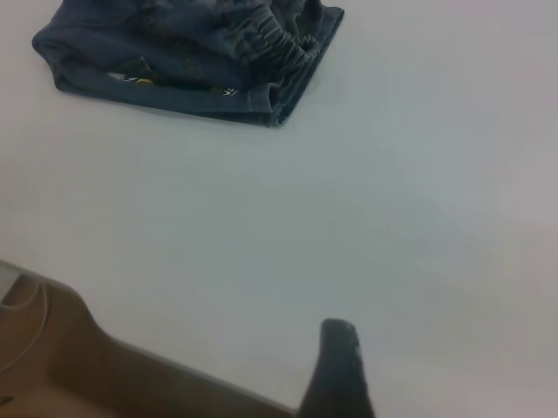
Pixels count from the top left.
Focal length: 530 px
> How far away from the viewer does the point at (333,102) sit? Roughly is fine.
Maybe 21 inches.
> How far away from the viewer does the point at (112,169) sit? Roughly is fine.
Maybe 20 inches.
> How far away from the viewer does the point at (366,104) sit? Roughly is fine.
Maybe 21 inches.
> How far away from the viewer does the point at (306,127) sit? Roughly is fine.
Maybe 20 inches.
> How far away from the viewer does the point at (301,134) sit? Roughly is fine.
Maybe 20 inches.
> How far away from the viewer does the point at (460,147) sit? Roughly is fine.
Maybe 20 inches.
